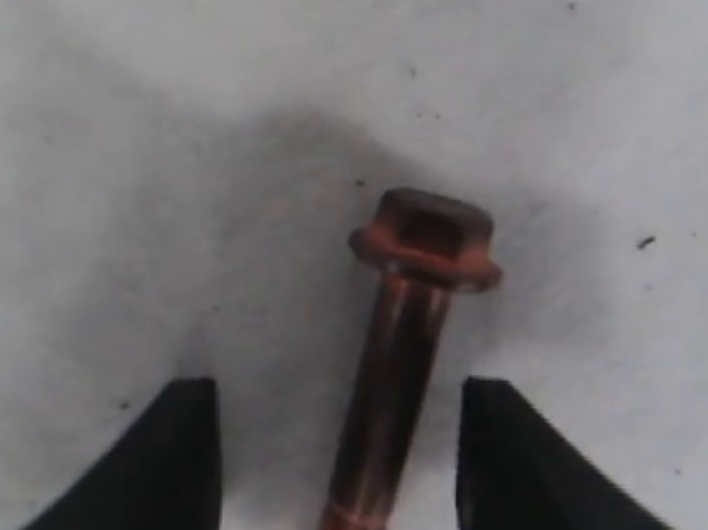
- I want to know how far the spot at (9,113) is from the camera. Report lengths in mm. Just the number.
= 104
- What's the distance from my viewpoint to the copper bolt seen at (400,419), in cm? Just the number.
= 12
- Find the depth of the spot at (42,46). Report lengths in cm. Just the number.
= 10
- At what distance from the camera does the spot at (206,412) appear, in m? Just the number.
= 0.11
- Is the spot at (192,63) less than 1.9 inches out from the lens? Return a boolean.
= False
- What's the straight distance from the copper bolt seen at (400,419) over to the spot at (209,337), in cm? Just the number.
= 3
